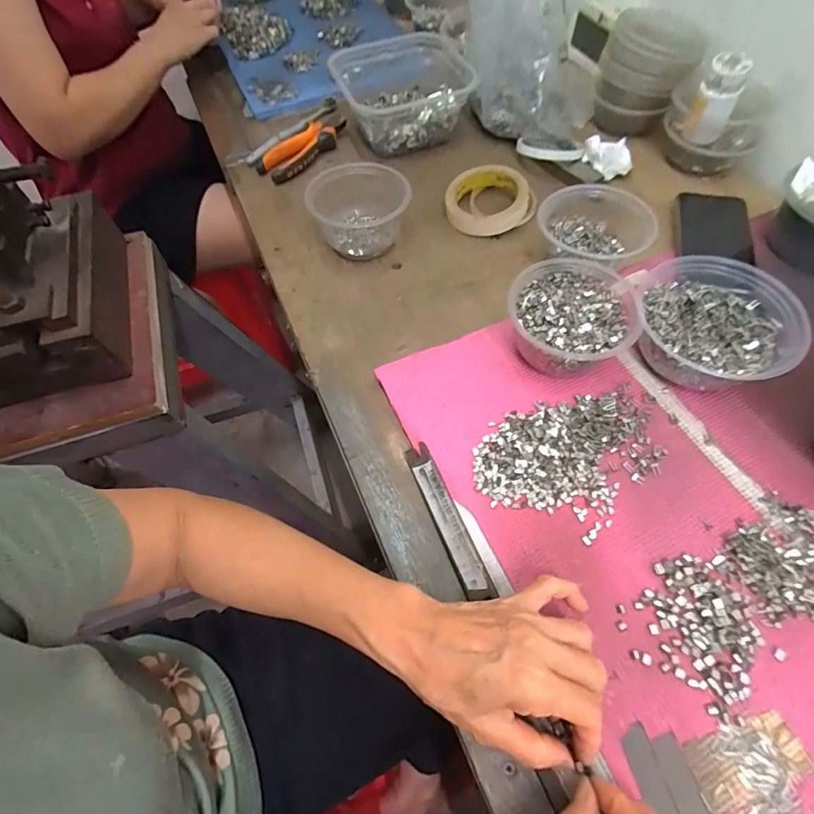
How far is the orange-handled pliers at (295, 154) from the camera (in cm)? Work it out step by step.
Opposite edges: (258, 173), (346, 120)
Actual span parallel to the image plane ≈ 14.4 cm
Span in pixels = √((346 - 258)² + (173 - 120)²) = 103 px
Focal length ≈ 460 px
Distance from the camera = focal length · actual span / span in pixels = 460 · 14.4 / 103 = 64.3 cm
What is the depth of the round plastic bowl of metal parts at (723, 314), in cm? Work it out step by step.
Opposite edges: (642, 323), (809, 323)
Actual span parallel to the image plane ≈ 15.7 cm
Span in pixels = 809 - 642 = 167 px
Distance from the camera = focal length · actual span / span in pixels = 460 · 15.7 / 167 = 43.2 cm
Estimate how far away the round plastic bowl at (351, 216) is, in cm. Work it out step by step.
Opposite edges: (303, 201), (410, 201)
Actual span parallel to the image plane ≈ 12.5 cm
Span in pixels = 410 - 303 = 107 px
Distance from the camera = focal length · actual span / span in pixels = 460 · 12.5 / 107 = 53.7 cm
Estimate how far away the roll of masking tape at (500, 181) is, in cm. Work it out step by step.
Opposite edges: (444, 201), (536, 201)
Actual span parallel to the image plane ≈ 11.4 cm
Span in pixels = 536 - 444 = 92 px
Distance from the camera = focal length · actual span / span in pixels = 460 · 11.4 / 92 = 57.0 cm
